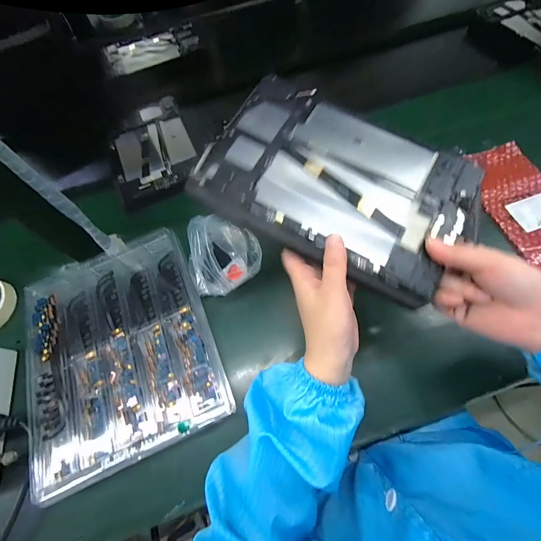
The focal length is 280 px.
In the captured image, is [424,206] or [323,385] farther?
[424,206]

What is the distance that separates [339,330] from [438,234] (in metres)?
0.123

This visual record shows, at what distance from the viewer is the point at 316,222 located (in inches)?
10.03

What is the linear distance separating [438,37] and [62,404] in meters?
1.065

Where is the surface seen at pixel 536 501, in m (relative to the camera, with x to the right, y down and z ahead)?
(0.200, 0.173, 0.211)

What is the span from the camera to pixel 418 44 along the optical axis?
0.751 meters

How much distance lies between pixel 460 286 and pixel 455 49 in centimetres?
76.2

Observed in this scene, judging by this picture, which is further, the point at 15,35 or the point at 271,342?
the point at 15,35

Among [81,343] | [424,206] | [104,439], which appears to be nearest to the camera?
[424,206]

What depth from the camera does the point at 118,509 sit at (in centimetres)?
31.2

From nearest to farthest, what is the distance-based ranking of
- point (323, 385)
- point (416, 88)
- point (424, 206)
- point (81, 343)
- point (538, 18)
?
point (323, 385) → point (424, 206) → point (81, 343) → point (538, 18) → point (416, 88)

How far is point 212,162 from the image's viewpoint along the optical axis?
27.5 cm

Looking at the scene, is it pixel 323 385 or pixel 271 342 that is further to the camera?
pixel 271 342

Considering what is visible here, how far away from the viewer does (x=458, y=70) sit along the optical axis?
27.13 inches

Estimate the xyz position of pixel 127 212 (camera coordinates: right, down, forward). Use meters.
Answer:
(-0.240, -0.098, 0.471)

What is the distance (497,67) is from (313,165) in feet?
2.210

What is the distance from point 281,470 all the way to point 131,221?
420 mm

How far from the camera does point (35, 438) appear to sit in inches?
12.50

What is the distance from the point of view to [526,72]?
0.574 m

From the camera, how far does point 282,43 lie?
0.924 metres

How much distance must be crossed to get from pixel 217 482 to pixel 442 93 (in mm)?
949

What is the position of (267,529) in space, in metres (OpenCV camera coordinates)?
(-0.002, 0.198, 0.216)

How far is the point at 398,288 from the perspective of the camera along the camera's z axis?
239 millimetres
